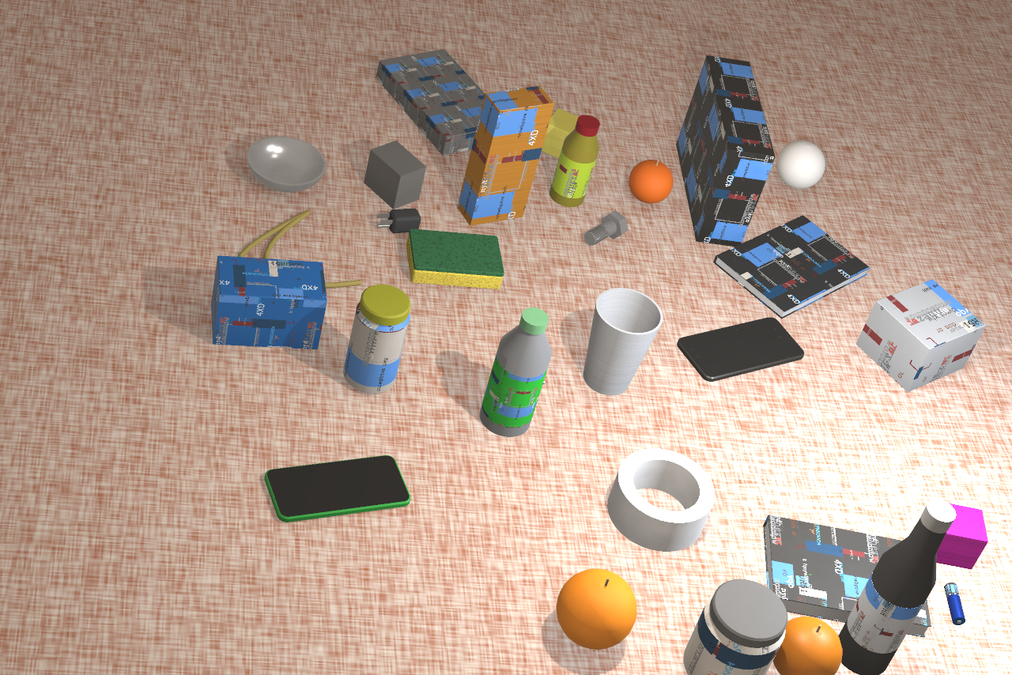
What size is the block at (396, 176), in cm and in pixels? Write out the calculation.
True size ≈ 8.4 cm
Endpoints: (370, 153), (419, 196)
Size in pixels = √((419 − 370)² + (196 − 153)²) = 65 px
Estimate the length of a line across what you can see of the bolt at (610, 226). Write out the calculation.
True size ≈ 6.3 cm
Endpoints: (586, 243), (625, 217)
Size in pixels = √((625 − 586)² + (243 − 217)²) = 47 px
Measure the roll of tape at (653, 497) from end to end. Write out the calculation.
True size ≈ 10.7 cm
Endpoints: (614, 482), (707, 517)
Size in pixels = √((707 − 614)² + (517 − 482)²) = 99 px
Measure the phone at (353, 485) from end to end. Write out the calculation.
True size ≈ 14.7 cm
Endpoints: (270, 496), (403, 480)
Size in pixels = √((403 − 270)² + (496 − 480)²) = 134 px
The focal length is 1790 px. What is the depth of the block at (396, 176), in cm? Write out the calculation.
Distance = focal length × true size ÷ size in pixels = 1790 × 8.4 ÷ 65 = 231.3 cm
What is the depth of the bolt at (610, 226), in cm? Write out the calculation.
Distance = focal length × true size ÷ size in pixels = 1790 × 6.3 ÷ 47 = 239.9 cm
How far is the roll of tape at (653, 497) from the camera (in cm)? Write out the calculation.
Distance = focal length × true size ÷ size in pixels = 1790 × 10.7 ÷ 99 = 193.5 cm
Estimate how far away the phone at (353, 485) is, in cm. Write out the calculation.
Distance = focal length × true size ÷ size in pixels = 1790 × 14.7 ÷ 134 = 196.4 cm
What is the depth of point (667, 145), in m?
2.542
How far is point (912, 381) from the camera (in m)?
2.238
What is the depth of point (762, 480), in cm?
207.8
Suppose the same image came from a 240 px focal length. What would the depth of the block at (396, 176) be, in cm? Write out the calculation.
Distance = focal length × true size ÷ size in pixels = 240 × 8.4 ÷ 65 = 31.0 cm
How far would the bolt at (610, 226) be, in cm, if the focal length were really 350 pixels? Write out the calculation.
Distance = focal length × true size ÷ size in pixels = 350 × 6.3 ÷ 47 = 46.9 cm
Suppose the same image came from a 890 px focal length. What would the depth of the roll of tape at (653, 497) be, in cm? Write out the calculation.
Distance = focal length × true size ÷ size in pixels = 890 × 10.7 ÷ 99 = 96.2 cm
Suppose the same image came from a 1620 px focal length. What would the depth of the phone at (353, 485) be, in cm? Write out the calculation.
Distance = focal length × true size ÷ size in pixels = 1620 × 14.7 ÷ 134 = 177.7 cm
